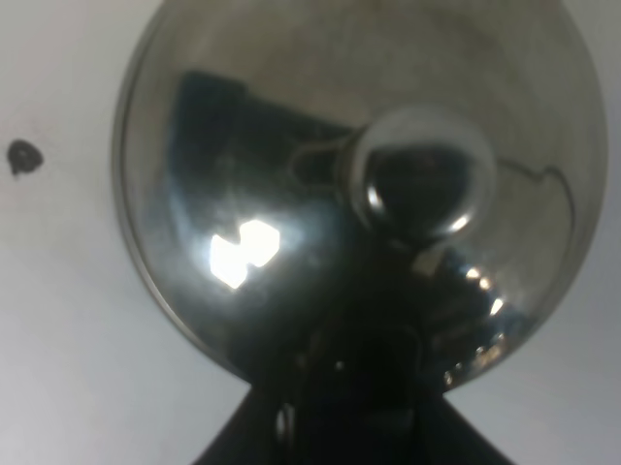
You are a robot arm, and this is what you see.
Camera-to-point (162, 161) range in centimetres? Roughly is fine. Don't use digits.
Seventeen centimetres
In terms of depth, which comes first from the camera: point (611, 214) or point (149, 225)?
Point (149, 225)
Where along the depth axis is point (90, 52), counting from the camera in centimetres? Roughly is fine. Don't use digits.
Seventeen centimetres
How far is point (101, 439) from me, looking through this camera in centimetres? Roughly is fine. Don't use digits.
Seventeen centimetres
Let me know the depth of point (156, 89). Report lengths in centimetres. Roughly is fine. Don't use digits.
Seventeen centimetres
